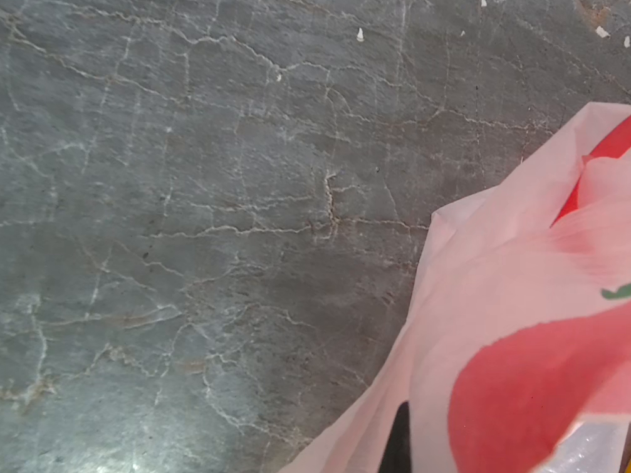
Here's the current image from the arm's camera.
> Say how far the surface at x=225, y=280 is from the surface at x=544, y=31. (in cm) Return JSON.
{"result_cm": 15.1}
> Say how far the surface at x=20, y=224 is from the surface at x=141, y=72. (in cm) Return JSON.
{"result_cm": 5.1}
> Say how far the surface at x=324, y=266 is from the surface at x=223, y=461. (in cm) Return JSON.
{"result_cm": 6.1}
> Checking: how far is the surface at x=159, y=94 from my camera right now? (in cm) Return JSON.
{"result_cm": 14.4}
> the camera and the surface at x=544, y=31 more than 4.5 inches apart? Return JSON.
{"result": true}
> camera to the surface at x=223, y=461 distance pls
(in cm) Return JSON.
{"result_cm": 14.5}
